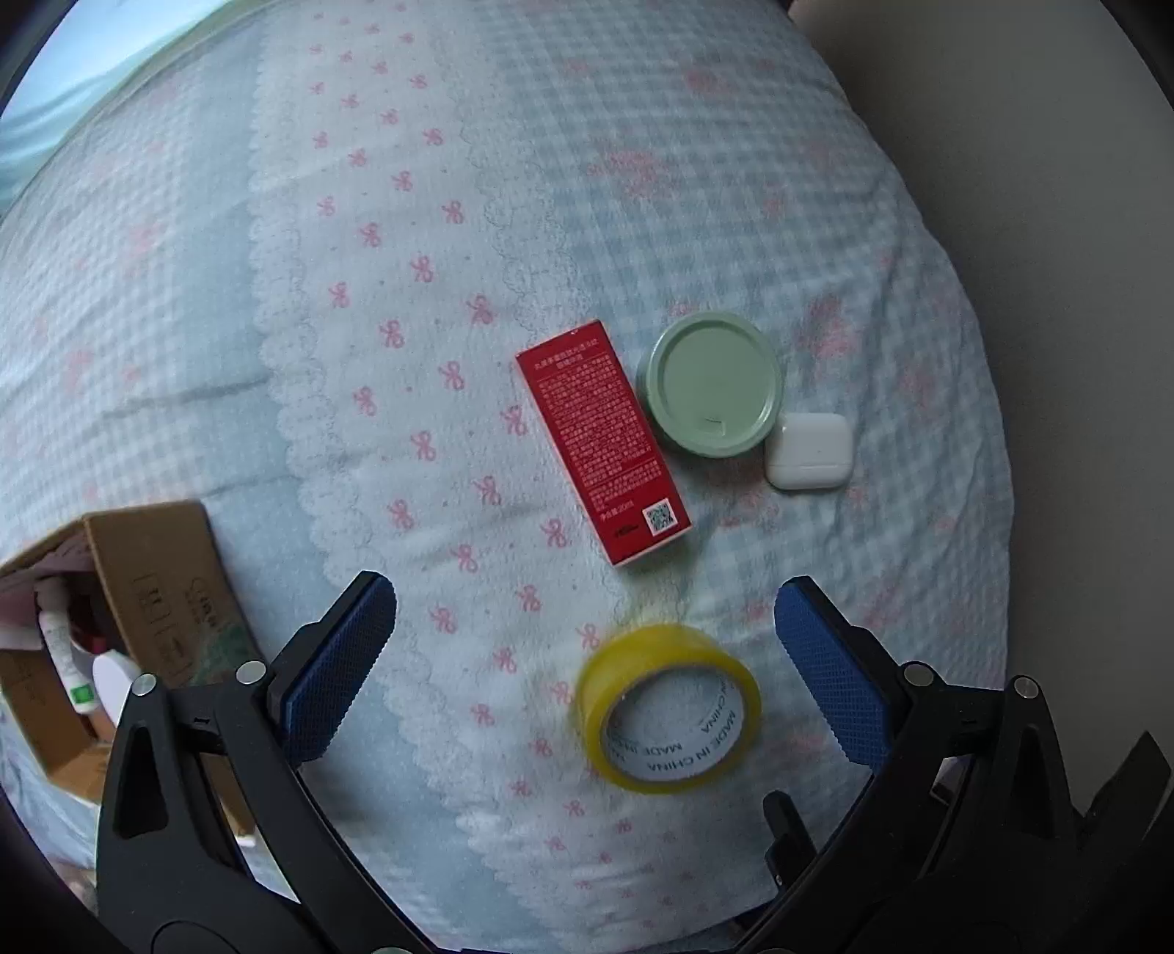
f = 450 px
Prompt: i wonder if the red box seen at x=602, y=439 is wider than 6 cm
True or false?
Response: False.

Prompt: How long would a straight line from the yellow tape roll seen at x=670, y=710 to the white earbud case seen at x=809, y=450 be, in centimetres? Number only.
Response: 17.3

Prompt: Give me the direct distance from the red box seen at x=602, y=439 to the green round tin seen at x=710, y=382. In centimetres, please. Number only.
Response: 5.7

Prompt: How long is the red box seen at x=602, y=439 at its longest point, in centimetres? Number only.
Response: 10.3

